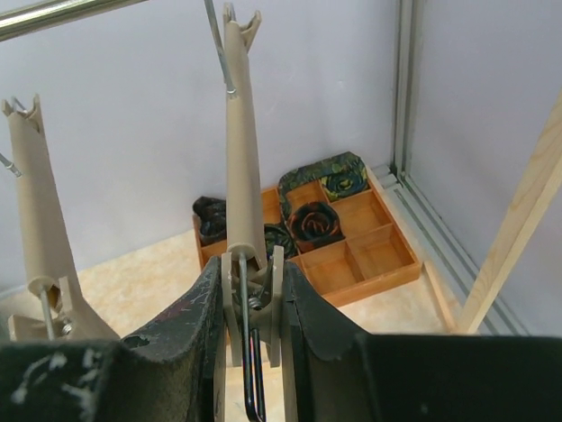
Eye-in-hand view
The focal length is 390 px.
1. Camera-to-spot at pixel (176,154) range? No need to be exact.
679 mm
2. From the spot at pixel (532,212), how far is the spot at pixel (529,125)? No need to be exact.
226 mm
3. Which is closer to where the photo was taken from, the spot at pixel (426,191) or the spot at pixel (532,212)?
the spot at pixel (532,212)
